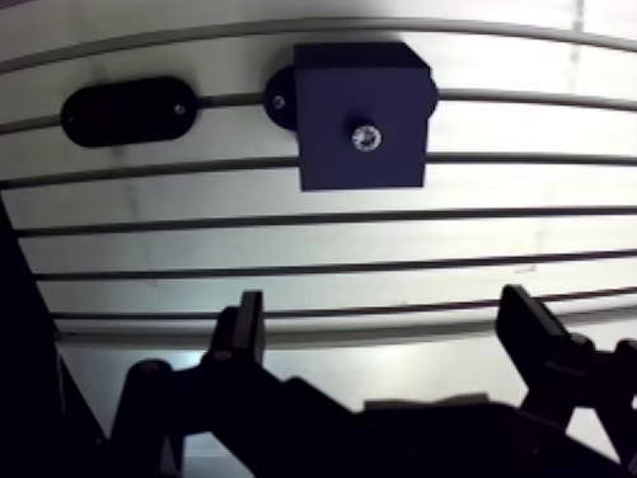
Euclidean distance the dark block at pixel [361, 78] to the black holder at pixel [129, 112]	163 millimeters
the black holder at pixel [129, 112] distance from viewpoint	308 millimeters
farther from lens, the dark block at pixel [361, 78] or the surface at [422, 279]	the surface at [422, 279]
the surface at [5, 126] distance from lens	329 millimeters
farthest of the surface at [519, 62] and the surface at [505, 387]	the surface at [505, 387]
